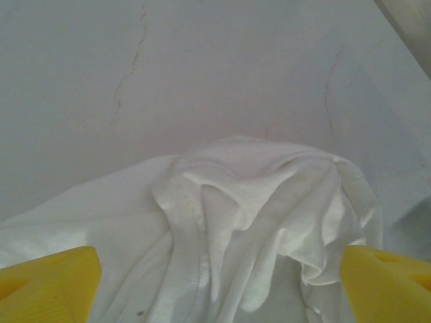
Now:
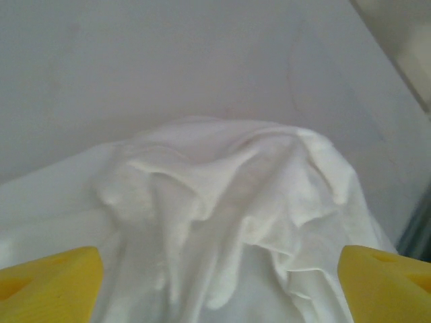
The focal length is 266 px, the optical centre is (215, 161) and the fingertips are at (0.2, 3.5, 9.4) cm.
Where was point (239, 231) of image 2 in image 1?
[274, 243]
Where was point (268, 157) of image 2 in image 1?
[305, 178]
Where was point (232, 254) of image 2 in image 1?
[267, 262]
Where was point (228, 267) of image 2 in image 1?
[263, 274]
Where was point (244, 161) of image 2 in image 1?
[283, 180]
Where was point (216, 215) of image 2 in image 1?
[255, 226]
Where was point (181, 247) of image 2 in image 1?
[223, 252]
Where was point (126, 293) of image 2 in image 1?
[174, 286]
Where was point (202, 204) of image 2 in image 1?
[244, 215]
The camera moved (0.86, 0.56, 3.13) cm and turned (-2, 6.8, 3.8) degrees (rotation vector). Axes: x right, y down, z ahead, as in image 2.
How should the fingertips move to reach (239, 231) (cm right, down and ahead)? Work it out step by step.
Same point in image 1: (274, 243)
Lens distortion: small
Corrected for the turn = (274, 243) rotated by (2, -6.8, -3.8) degrees = (246, 228)
Shift in x = 246 − 239 = 7 px, too small to triangulate
Depth ≈ 15.0 cm
Right of the camera = (x − centre x) × depth / focal length = (239 − 215) × 15.0 / 266 = 1.4 cm
Down from the camera = (y − centre y) × depth / focal length = (231 − 161) × 15.0 / 266 = 3.9 cm
From the fingertips = (right, down, depth) − fingertips = (1.4, 3.9, 15.0) − (0.2, 3.5, 9.4) = (1.2, 0.4, 5.6) cm
Between the fingers? no
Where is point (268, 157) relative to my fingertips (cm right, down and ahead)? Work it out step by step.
Same point in image 1: (305, 178)
Lens distortion: small
Corrected for the turn = (305, 178) rotated by (2, -6.8, -3.8) degrees = (272, 164)
Shift in y = 164 − 157 = 7 px, too small to triangulate
Depth ≈ 16.4 cm
Right of the camera = (x − centre x) × depth / focal length = (268 − 215) × 16.4 / 266 = 3.3 cm
Down from the camera = (y − centre y) × depth / focal length = (157 − 161) × 16.4 / 266 = -0.2 cm
From the fingertips = (right, down, depth) − fingertips = (3.3, -0.2, 16.4) − (0.2, 3.5, 9.4) = (3.1, -3.7, 7.0) cm
Between the fingers? no
